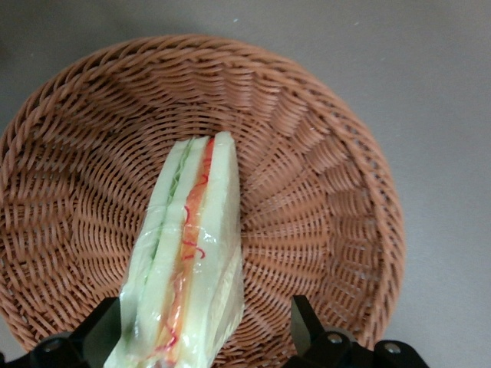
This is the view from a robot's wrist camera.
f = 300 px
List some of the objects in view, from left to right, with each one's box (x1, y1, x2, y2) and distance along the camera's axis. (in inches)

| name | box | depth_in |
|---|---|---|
| brown wicker basket | [0, 35, 405, 367] | 9.2 |
| wrapped sandwich | [105, 132, 244, 368] | 5.7 |

